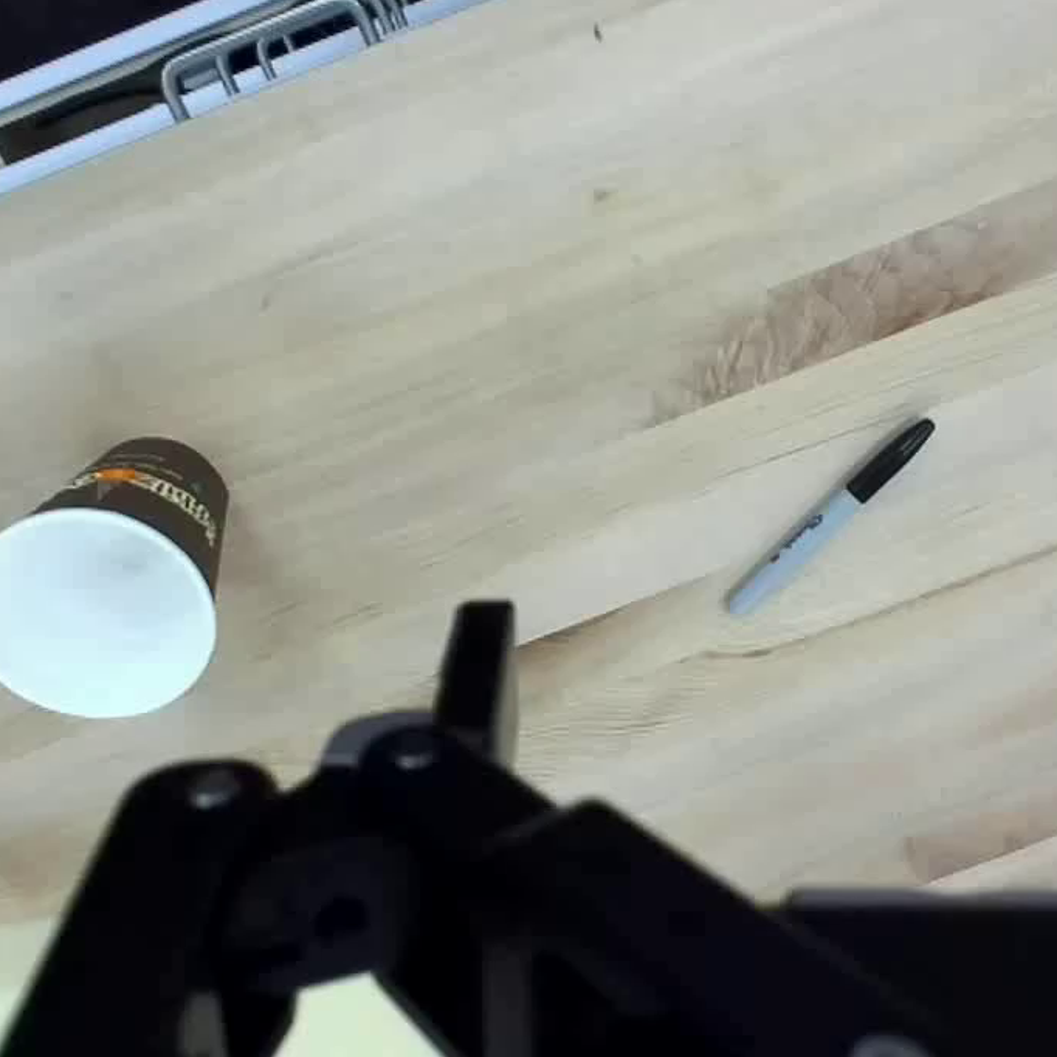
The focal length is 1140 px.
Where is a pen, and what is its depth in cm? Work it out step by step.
Location: (829, 516)
Edges: (734, 614), (929, 419)
Span in the image = √((929 − 734)² + (614 − 419)²) = 276 px
Physical span ≈ 13.5 cm
Depth = focal length × physical span / span in the image = 1140 × 13.5 / 276 = 55.8 cm
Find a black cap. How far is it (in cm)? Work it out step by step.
Location: (905, 444)
Edges: (854, 495), (929, 420)
Span in the image = √((929 − 854)² + (495 − 420)²) = 106 px
Physical span ≈ 5.0 cm
Depth = focal length × physical span / span in the image = 1140 × 5.0 / 106 = 53.8 cm
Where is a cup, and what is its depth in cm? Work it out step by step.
Location: (86, 594)
Edges: (0, 682), (227, 509)
Span in the image = √((227 − 0)² + (682 − 509)²) = 285 px
Physical span ≈ 10.9 cm
Depth = focal length × physical span / span in the image = 1140 × 10.9 / 285 = 43.6 cm
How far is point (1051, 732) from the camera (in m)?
0.644
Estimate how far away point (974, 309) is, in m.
0.528
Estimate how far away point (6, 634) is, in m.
0.425
